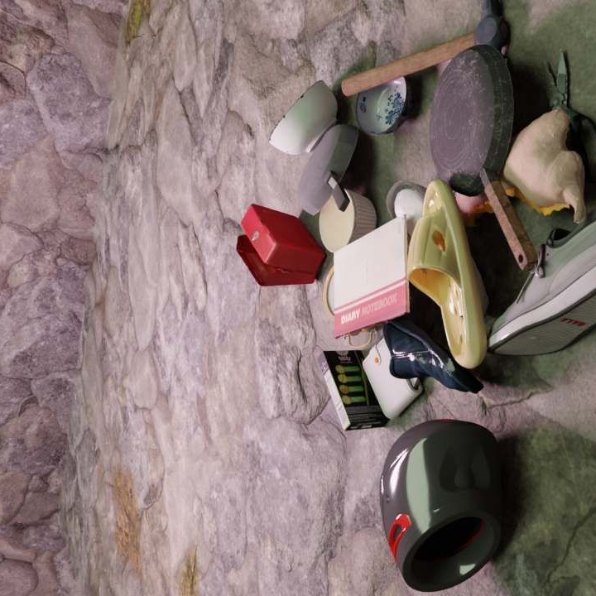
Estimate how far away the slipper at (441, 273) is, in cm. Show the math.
Edge pixels: (426, 188), (480, 364)
True span parallel to the image plane ~ 24.8 cm
Span in pixels = sqrt((480 - 426)**2 + (364 - 188)**2) = 184 px
Focal length ~ 760 px
Depth = focal length * true span / span in pixels = 760 * 24.8 / 184 = 102.4 cm
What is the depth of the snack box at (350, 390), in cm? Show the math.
Edge pixels: (337, 350), (367, 428)
True span parallel to the image plane ~ 14.5 cm
Span in pixels = sqrt((367 - 337)**2 + (428 - 350)**2) = 84 px
Depth = focal length * true span / span in pixels = 760 * 14.5 / 84 = 131.2 cm
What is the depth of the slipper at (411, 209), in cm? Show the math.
Edge pixels: (387, 195), (488, 298)
True span parallel to the image plane ~ 21.5 cm
Span in pixels = sqrt((488 - 387)**2 + (298 - 195)**2) = 144 px
Depth = focal length * true span / span in pixels = 760 * 21.5 / 144 = 113.5 cm
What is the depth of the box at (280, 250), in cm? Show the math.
Edge pixels: (237, 251), (324, 252)
True span parallel to the image plane ~ 17.3 cm
Span in pixels = sqrt((324 - 237)**2 + (252 - 251)**2) = 87 px
Depth = focal length * true span / span in pixels = 760 * 17.3 / 87 = 151.1 cm
